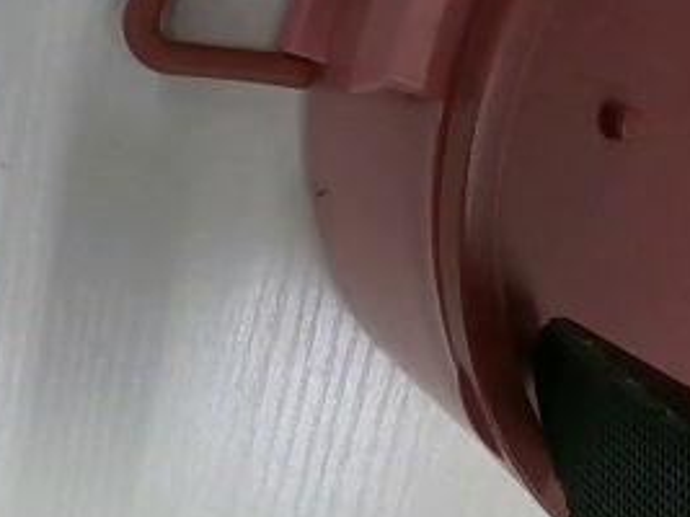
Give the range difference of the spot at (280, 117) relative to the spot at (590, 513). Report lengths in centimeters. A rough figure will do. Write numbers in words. Six centimetres
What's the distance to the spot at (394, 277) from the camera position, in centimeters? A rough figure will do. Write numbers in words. Sixteen centimetres
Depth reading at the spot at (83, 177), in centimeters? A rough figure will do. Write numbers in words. Nineteen centimetres
